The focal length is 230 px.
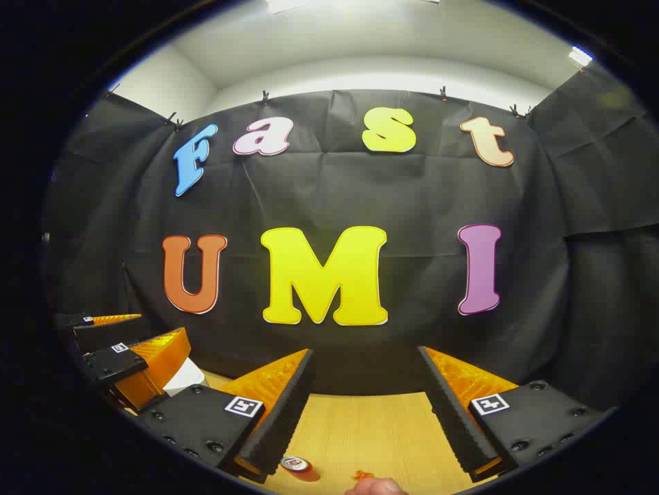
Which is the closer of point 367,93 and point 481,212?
point 481,212

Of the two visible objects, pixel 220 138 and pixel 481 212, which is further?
pixel 220 138

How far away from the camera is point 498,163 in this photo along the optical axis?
0.62m

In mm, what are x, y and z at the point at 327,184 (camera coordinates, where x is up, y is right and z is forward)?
(219, -10, 655)

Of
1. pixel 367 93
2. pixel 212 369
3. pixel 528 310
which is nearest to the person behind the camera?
pixel 528 310

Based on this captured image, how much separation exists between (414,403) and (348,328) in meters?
0.42

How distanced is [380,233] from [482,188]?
0.42 metres

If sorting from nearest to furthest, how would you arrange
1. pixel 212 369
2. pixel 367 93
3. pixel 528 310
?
pixel 528 310 < pixel 212 369 < pixel 367 93

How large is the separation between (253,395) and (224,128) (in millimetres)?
1032

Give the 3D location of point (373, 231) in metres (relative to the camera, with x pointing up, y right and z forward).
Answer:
(0.051, 0.120, 0.597)

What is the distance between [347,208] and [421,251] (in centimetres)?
25.4

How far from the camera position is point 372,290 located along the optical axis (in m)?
0.56

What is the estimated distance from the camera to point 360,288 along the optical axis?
1.870ft

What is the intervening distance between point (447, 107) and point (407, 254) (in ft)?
2.71

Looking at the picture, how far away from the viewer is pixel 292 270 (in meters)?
0.60

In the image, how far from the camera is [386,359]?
55.1 cm

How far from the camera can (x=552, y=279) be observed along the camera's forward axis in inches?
20.16

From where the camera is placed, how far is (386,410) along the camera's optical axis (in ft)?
1.67

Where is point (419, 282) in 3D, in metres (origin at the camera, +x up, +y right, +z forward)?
(-0.108, 0.242, 0.555)

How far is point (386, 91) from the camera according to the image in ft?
2.37

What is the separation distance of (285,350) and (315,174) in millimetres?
621

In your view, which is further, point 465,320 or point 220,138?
point 220,138

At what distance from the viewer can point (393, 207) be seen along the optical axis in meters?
0.61
